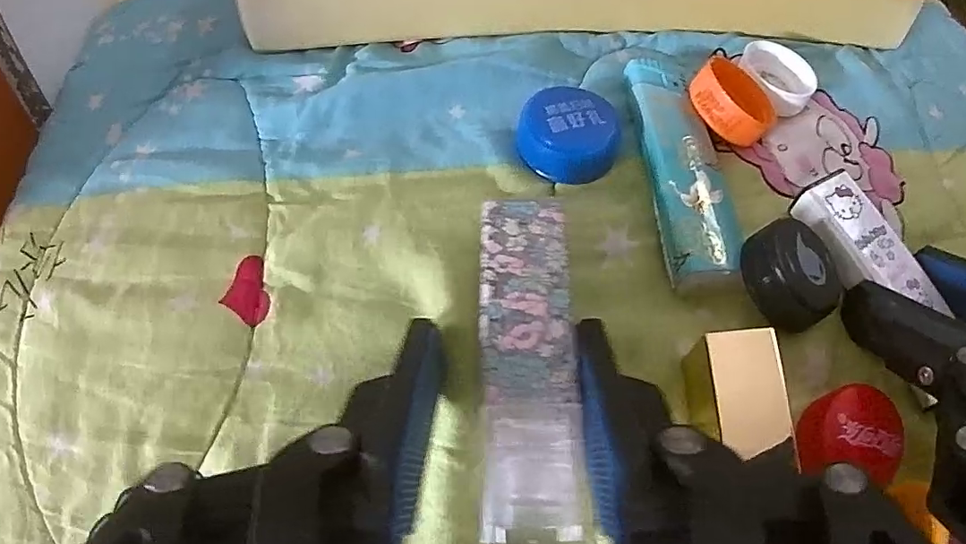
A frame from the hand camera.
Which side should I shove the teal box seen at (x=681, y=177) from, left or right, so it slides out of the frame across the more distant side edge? Right
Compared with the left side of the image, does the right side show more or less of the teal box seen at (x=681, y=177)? More
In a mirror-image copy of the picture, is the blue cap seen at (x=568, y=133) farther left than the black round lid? No
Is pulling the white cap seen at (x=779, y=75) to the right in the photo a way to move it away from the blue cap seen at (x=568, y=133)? Yes
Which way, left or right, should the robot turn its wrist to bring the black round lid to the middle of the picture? Right
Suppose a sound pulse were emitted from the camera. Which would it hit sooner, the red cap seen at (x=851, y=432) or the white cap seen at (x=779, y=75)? The red cap
